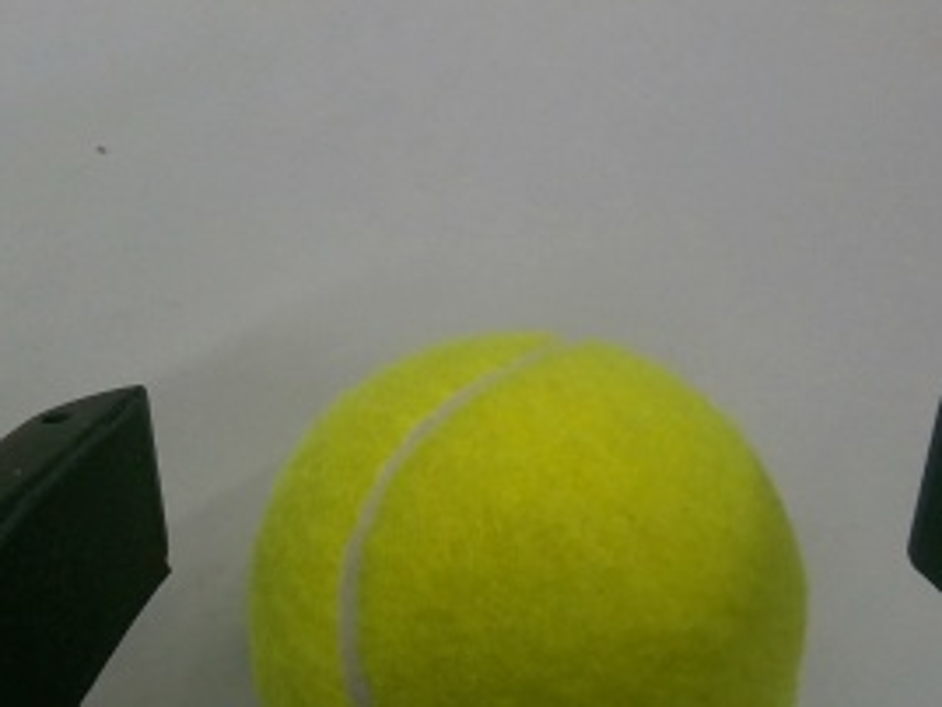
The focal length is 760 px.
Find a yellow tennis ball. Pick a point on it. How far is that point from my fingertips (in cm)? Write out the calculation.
Where the fingertips would meet: at (523, 416), depth ≈ 11.2 cm
Yellow tennis ball: at (530, 589), depth ≈ 6.5 cm
Forward = object depth - fingertip depth = 6.5 - 11.2 = -4.7 cm
Right of the fingertips ≈ -0.3 cm
Down from the fingertips ≈ 1.4 cm
Straight-line distance = √(forward² + right² + down²) = √((-4.7)² + (-0.3)² + 1.4²) = 4.9 cm
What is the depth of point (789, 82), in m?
0.205
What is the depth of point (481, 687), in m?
0.065
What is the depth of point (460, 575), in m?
0.066
